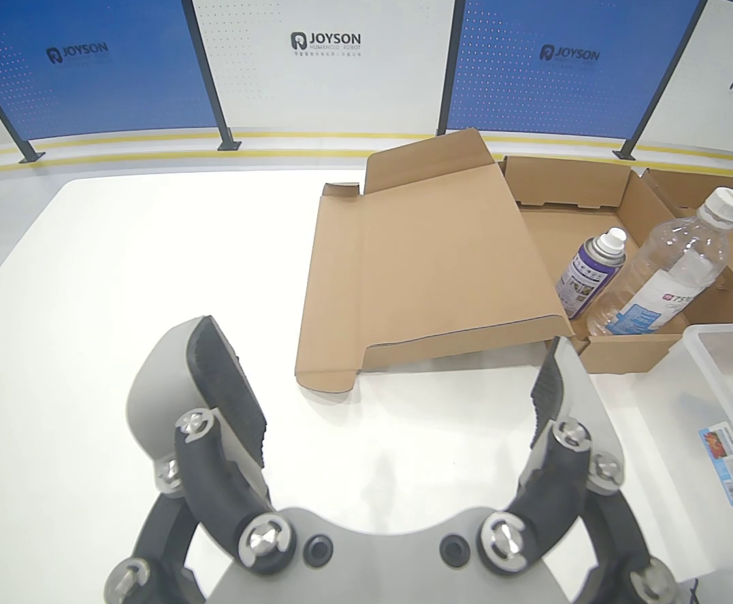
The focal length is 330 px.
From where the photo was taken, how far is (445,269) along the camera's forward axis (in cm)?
37.1

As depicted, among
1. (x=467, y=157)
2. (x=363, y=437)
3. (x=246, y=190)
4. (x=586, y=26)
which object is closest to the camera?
(x=363, y=437)

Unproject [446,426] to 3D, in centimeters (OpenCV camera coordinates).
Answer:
(7.5, 11.7, 29.6)

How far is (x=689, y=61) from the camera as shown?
180.1 centimetres

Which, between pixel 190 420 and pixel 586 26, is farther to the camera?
pixel 586 26

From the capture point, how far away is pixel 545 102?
2076 mm

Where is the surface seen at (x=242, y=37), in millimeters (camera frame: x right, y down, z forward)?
(-693, -1480, 1847)

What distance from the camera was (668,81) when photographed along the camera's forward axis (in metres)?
1.907

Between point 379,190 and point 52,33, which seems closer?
point 379,190

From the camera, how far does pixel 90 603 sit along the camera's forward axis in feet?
0.701

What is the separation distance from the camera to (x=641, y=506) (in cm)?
24.7

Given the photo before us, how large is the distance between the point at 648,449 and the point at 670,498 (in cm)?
4.4

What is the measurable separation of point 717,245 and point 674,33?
259.8cm

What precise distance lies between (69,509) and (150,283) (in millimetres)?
253

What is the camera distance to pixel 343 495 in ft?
0.859

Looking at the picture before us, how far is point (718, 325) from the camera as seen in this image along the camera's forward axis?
24.8 cm

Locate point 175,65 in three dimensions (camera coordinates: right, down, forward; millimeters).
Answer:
(-1123, -1392, 1948)

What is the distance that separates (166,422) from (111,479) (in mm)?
269

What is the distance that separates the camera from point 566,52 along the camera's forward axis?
1.845m

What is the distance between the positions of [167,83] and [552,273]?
8.286 ft

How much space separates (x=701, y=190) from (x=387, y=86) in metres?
1.968

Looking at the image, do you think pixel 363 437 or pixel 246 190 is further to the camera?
pixel 246 190

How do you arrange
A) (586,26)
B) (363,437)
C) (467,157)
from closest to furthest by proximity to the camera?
(363,437)
(467,157)
(586,26)
